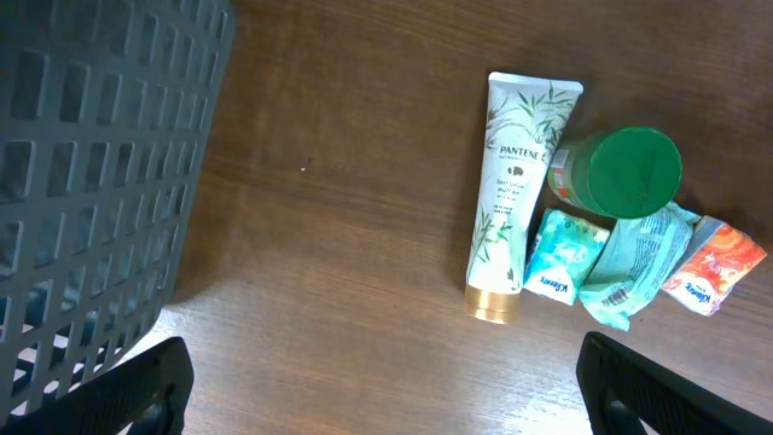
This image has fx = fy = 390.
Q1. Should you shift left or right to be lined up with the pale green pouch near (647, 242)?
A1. right

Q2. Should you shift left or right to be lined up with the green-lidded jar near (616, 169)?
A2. right

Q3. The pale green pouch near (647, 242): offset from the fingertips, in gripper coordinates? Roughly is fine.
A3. right by 23 cm, down by 9 cm and forward by 22 cm

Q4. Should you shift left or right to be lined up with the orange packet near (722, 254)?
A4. right

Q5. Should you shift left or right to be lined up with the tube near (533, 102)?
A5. right

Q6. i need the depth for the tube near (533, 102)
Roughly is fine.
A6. 33 cm

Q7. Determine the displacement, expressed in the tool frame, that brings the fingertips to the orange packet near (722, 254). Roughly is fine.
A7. right by 26 cm, down by 9 cm and forward by 19 cm

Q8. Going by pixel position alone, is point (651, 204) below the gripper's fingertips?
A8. no

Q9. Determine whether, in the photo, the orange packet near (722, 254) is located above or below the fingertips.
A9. above

